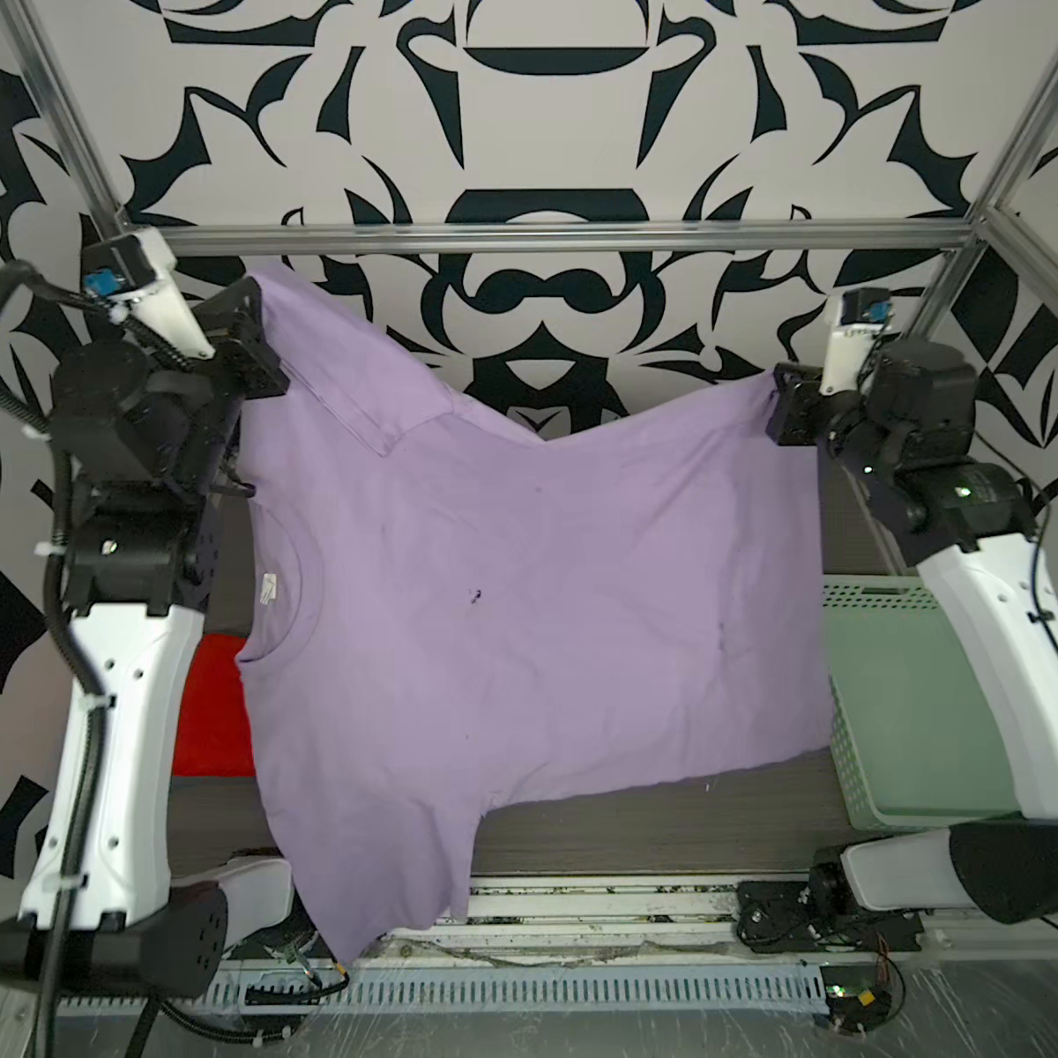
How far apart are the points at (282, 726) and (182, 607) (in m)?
0.281
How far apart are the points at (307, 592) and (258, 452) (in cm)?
13.6
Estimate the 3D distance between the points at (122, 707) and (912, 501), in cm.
54.4
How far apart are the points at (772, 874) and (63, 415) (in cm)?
86.3
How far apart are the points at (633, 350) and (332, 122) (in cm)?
56.0
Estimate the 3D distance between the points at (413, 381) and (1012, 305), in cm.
80.8
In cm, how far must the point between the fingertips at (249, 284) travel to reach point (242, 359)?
10.8
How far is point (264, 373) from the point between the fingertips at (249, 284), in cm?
11.2
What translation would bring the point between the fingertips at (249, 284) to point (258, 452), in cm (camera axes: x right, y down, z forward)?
-0.8, 13.9, 4.3
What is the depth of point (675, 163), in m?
0.895
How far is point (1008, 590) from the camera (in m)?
0.447
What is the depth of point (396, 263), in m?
0.998
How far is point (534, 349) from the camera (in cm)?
110.8
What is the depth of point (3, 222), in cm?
75.2
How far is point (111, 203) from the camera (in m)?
0.912
